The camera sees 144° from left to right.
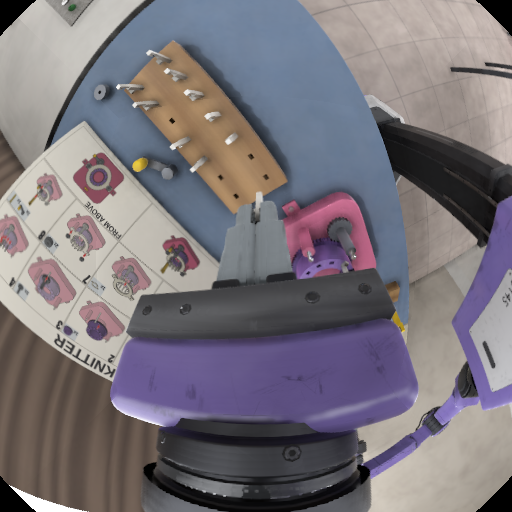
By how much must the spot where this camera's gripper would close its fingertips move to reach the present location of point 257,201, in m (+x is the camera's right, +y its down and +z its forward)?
(-0.001, -0.018, 0.016)

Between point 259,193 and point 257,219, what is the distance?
0.047 m

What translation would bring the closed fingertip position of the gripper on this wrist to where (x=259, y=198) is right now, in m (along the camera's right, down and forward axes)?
(0.000, -0.022, 0.020)

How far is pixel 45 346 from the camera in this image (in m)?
0.208

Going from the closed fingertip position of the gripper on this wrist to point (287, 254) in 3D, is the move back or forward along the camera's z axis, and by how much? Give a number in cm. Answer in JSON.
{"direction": "back", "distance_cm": 5.8}

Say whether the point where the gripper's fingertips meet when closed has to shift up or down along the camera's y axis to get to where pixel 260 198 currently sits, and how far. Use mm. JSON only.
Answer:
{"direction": "up", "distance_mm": 22}

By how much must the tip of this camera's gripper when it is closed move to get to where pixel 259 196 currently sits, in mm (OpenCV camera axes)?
(1, -25, 23)

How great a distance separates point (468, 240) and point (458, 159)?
188.2 cm

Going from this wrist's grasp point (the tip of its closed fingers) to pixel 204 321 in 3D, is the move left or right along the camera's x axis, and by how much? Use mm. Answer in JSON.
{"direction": "left", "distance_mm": 19}

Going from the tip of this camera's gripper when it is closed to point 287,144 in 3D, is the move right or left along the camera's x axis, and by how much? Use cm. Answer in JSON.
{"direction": "right", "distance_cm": 4.2}

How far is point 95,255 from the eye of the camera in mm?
240

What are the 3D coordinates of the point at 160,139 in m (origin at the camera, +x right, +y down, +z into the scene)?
(-0.144, -0.176, 0.249)

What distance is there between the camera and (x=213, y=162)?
0.253m

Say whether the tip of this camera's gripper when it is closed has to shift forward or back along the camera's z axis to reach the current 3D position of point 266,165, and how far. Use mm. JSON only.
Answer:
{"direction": "forward", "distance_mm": 105}

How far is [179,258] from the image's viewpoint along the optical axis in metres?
0.344

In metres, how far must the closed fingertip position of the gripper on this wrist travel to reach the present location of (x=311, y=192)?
0.191

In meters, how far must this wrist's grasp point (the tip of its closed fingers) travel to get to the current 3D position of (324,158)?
0.193

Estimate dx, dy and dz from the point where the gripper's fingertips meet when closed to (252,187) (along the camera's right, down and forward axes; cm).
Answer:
(-0.7, -6.9, 12.7)

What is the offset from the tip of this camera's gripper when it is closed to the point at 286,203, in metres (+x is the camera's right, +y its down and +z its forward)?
(0.047, -0.057, 0.168)
